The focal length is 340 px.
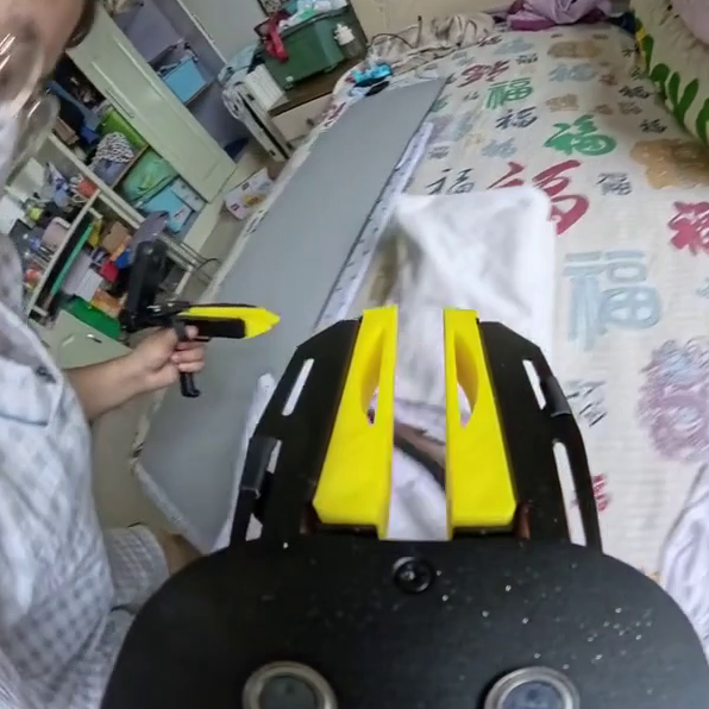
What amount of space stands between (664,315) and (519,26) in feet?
4.102

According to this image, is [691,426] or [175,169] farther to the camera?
[175,169]

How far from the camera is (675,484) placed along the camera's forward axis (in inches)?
7.73

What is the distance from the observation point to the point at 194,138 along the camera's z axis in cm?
179.9

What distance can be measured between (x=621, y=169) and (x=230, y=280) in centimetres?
90.6

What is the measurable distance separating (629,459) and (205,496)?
2.172ft

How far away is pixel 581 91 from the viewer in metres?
0.468

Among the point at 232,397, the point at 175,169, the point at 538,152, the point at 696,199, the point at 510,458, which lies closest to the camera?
the point at 510,458

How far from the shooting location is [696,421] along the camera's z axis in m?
0.202

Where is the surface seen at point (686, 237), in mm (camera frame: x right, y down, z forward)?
(403, -137, 260)

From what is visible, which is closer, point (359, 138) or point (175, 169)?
point (359, 138)

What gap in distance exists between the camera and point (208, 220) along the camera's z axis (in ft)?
6.738

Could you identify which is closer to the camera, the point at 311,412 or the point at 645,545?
the point at 311,412

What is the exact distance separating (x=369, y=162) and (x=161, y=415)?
0.804 m

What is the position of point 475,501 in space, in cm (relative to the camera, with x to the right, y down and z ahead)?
(2.3, 3.0, 6.1)

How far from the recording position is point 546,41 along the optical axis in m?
0.628

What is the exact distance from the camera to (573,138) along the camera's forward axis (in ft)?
1.390

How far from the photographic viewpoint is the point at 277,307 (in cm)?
70.1

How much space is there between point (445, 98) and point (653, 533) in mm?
994

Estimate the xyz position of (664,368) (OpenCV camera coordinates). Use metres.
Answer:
(0.299, 0.022, 0.238)

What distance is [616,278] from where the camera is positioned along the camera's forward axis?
11.80 inches

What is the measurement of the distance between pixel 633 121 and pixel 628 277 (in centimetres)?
38.5

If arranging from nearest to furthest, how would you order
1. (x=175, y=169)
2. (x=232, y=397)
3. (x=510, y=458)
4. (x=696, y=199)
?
(x=510, y=458), (x=696, y=199), (x=232, y=397), (x=175, y=169)
